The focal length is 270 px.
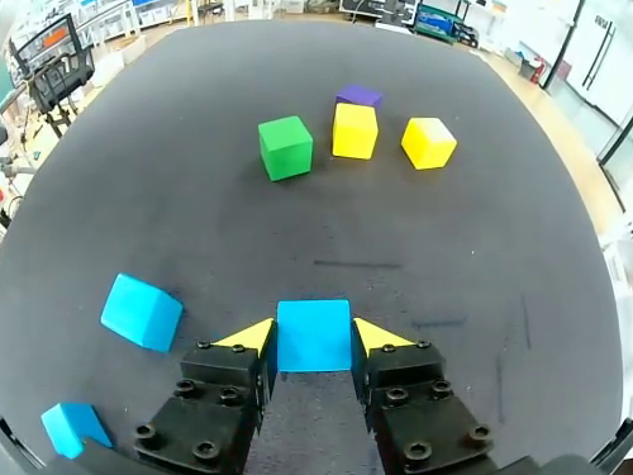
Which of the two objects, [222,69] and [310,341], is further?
[222,69]

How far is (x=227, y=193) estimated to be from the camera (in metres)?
0.176

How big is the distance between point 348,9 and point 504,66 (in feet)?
7.444

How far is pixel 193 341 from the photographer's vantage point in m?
0.127

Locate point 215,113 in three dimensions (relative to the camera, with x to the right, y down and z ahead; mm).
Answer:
(-96, -116, 221)

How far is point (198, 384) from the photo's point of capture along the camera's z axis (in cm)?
6.2

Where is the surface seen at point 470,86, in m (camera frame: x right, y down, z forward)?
(0.222, -0.216, 0.294)

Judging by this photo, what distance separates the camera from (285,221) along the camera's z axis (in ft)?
0.549

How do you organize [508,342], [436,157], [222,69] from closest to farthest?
[508,342]
[436,157]
[222,69]

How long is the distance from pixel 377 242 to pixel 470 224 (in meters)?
0.076

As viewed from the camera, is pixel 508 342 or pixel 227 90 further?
pixel 227 90

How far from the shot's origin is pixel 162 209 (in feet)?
0.545

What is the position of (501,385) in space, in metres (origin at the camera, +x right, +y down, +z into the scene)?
(0.113, 0.093, 0.117)

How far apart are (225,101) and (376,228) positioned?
0.630ft

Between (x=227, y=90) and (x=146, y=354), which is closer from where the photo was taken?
(x=146, y=354)

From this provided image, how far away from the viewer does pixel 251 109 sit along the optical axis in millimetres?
225

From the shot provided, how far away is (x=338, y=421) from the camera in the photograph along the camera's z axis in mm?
111

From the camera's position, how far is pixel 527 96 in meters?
2.015

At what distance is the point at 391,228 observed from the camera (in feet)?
0.553

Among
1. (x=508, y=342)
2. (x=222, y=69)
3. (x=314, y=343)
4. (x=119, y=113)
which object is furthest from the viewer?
(x=222, y=69)

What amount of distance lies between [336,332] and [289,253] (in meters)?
0.064

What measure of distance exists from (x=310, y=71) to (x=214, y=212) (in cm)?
21.2

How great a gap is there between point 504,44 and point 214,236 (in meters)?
5.066
